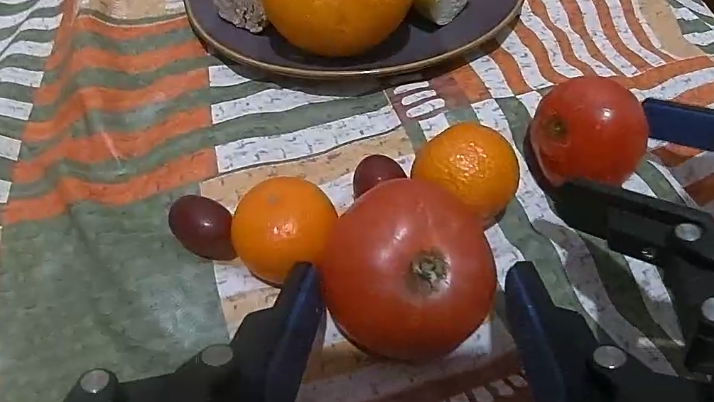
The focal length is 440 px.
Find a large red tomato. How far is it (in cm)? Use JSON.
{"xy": [408, 274], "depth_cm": 10.0}
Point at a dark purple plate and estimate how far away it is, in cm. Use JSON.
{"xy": [420, 43], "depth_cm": 20.1}
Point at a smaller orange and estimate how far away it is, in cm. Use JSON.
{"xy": [285, 220], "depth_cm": 12.1}
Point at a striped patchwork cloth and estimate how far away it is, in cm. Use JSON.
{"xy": [68, 82], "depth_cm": 15.9}
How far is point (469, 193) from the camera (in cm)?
13.6
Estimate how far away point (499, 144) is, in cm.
14.1
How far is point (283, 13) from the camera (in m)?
0.162
